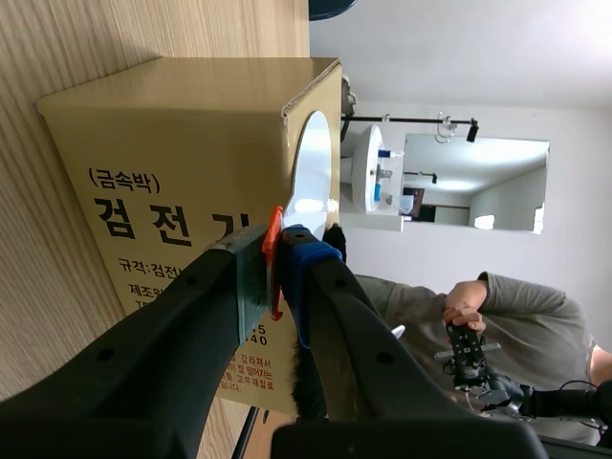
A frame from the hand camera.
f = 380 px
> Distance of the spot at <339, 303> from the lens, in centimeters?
about 8.1 centimeters
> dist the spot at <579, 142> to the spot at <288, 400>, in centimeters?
about 277.6 centimeters
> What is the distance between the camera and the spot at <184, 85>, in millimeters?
about 155 millimeters
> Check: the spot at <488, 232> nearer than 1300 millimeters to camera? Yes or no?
no
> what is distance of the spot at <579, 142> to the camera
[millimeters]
about 2312 millimeters
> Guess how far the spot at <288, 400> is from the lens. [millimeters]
about 202 millimeters
